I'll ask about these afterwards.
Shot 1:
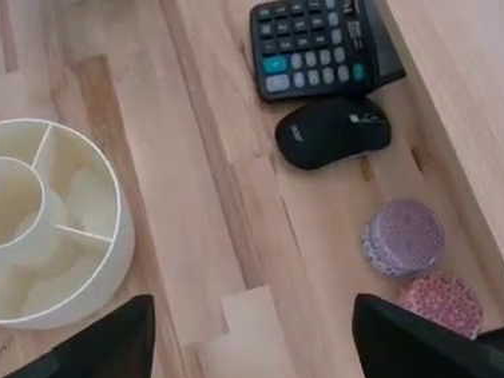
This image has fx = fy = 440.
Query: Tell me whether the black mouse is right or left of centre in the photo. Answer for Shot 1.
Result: right
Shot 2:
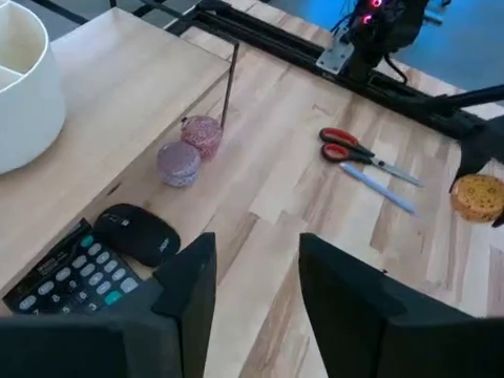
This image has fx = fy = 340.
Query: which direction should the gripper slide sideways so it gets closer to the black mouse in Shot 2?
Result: left
